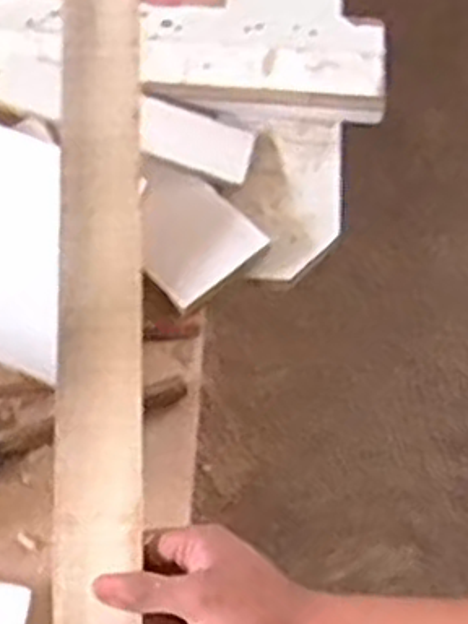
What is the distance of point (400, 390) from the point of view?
166.1cm

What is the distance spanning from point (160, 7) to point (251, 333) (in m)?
0.731

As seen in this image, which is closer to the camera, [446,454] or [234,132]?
[234,132]

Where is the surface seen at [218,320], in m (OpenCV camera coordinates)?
(-0.026, 0.017, 1.690)

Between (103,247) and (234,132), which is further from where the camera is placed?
(234,132)

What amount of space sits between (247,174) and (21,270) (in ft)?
0.826

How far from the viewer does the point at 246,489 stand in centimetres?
156.4

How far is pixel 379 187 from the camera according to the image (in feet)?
6.036

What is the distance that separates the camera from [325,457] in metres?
1.601

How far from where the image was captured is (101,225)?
0.659 m

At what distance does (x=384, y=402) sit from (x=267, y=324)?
231 mm

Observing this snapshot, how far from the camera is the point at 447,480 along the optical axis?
1589mm

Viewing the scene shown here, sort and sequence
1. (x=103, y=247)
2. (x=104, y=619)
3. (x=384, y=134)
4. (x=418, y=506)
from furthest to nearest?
(x=384, y=134) → (x=418, y=506) → (x=103, y=247) → (x=104, y=619)

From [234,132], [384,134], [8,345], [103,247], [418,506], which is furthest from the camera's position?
[384,134]

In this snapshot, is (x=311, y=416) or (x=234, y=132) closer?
(x=234, y=132)

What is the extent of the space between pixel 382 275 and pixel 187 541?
124.1 centimetres

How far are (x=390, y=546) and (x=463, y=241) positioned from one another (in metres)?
0.590

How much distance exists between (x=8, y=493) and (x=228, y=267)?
26.5 cm

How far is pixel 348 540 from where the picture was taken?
154.0cm

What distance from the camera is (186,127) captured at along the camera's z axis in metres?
0.971

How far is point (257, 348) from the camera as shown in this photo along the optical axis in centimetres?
167.2

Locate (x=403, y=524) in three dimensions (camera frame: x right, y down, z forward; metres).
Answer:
(0.262, 0.328, 1.548)

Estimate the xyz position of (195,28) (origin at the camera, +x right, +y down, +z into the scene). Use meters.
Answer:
(-0.038, -0.274, 1.023)
